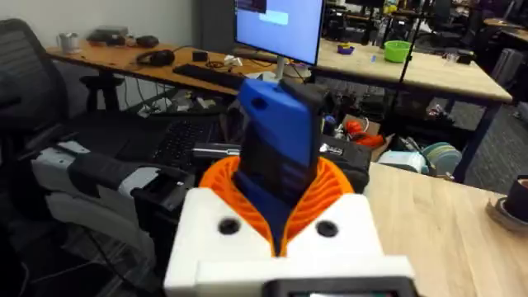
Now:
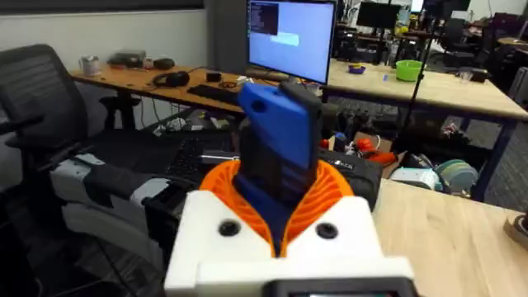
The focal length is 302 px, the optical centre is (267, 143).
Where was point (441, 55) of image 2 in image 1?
[428, 35]
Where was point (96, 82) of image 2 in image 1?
[76, 60]
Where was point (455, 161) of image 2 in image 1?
[440, 144]
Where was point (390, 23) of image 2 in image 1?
[379, 2]
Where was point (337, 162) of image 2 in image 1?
[327, 146]
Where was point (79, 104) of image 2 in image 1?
[59, 84]
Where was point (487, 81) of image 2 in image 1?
[472, 62]
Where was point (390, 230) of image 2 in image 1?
[378, 213]
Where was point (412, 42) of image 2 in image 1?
[401, 22]
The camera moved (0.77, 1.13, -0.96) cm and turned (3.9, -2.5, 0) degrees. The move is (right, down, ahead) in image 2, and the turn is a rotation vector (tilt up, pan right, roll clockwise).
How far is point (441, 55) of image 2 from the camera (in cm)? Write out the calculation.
Match in image 1: (428, 35)
Lens distortion: small
Without the rotation = (428, 35) rotated by (-3.9, 2.5, 0) degrees = (442, 55)
Disparity in x = 442 - 441 = 1 px, too small to triangulate
Depth by eye: about 549.5 cm
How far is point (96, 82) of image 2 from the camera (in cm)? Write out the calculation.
Match in image 1: (76, 60)
Lens distortion: small
Without the rotation = (76, 60) rotated by (-3.9, 2.5, 0) degrees = (97, 84)
Disparity in y = 84 - 82 = 2 px, too small to triangulate
Depth by eye: about 181.5 cm
